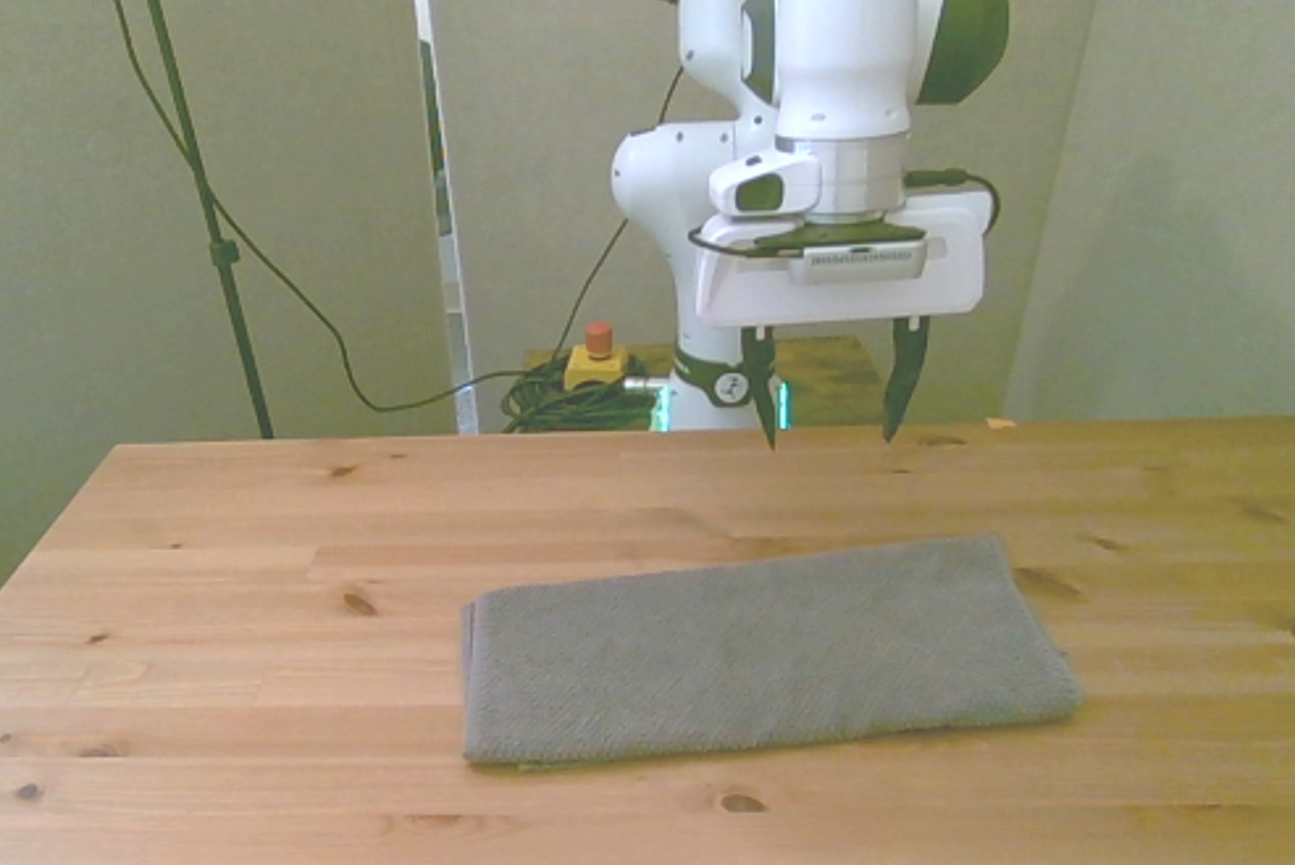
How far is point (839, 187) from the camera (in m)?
0.653
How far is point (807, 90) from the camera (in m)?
0.642
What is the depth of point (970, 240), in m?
0.690
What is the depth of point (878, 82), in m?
0.625
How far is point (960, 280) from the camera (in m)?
0.703
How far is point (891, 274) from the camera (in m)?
0.702
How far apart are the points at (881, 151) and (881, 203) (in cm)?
3.2
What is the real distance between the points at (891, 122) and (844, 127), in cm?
3.0
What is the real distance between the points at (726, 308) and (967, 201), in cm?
17.2
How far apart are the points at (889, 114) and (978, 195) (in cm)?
10.0
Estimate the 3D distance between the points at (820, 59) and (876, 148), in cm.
6.3
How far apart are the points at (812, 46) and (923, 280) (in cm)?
17.4
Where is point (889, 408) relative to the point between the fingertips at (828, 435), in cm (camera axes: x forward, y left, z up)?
-1.9, -3.9, 1.8
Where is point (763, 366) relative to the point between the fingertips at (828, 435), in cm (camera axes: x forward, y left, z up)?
-3.6, 5.6, 4.6
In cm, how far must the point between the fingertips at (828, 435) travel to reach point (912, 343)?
9.0
